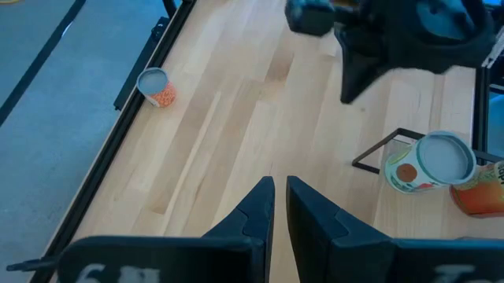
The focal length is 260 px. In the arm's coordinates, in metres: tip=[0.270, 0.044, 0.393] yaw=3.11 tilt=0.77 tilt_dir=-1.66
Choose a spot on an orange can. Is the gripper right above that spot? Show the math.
Orange can: at (478, 195)
Going straight down, the gripper lands at: (250, 242)
Error right in the picture ~ 0.285 m
Error up in the picture ~ 0.043 m
Picture right, in the arm's axes = (cos(yaw), sin(yaw)) = (cos(3.11), sin(3.11)) = (-1.000, 0.032)
Picture up, in the arm's axes = (-sin(yaw), cos(yaw)) = (-0.032, -1.000)
Move = error right * picture right + error up * picture up = 0.285 * (-1.000, 0.032) + 0.043 * (-0.032, -1.000) = (-0.286, -0.034) m
Target = tip + move = (0.270, 0.044) + (-0.286, -0.034) = (-0.016, 0.010) m
Length of the move = sqrt((-0.286)**2 + (-0.034)**2) = 0.288 m
Lined up (within 0.02 m)? 0.288 >= 0.02, so no
